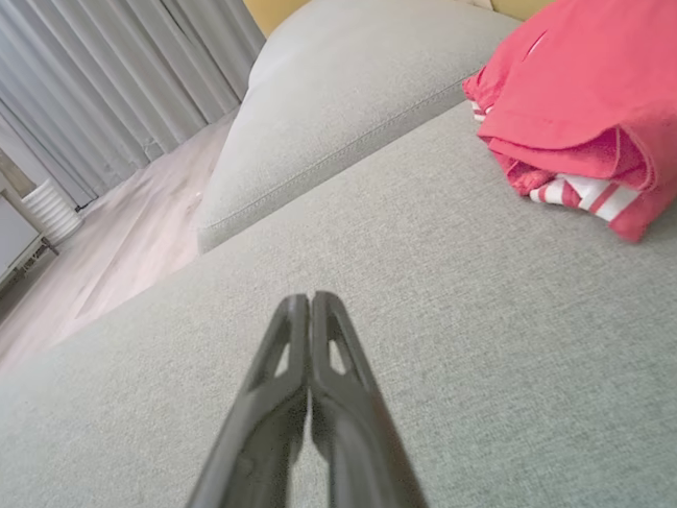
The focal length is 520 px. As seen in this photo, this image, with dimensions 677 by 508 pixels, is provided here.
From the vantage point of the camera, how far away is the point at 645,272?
210 mm

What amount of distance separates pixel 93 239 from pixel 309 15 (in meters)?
1.729

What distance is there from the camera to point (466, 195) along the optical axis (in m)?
0.311

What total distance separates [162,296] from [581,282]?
0.358m

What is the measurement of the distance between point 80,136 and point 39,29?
77.4 cm

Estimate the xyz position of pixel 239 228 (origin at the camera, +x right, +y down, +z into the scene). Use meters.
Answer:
(-0.139, -0.035, 0.709)

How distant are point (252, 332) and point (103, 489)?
0.122 metres

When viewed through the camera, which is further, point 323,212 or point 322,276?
point 323,212

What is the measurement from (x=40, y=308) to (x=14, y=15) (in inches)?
93.34

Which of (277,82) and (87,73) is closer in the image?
(277,82)

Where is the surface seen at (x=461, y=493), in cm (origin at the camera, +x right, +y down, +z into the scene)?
(4.3, 8.5, 18.1)

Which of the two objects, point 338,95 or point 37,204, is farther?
point 37,204

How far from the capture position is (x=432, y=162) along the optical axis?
1.235ft

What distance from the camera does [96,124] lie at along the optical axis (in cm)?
382.8

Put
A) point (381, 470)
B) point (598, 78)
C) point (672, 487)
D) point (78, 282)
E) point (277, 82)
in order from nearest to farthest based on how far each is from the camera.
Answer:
1. point (381, 470)
2. point (672, 487)
3. point (598, 78)
4. point (277, 82)
5. point (78, 282)

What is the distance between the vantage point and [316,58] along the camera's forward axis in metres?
1.095

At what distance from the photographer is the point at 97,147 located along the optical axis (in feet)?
12.847

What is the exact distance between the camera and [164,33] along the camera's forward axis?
11.686 ft

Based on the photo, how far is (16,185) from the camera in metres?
3.285

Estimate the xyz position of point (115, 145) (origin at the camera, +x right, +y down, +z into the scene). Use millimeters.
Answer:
(-1746, -849, 3918)

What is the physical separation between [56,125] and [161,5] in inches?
48.45

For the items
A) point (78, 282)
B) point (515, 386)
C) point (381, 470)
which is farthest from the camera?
point (78, 282)

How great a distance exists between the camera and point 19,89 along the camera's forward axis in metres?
3.647
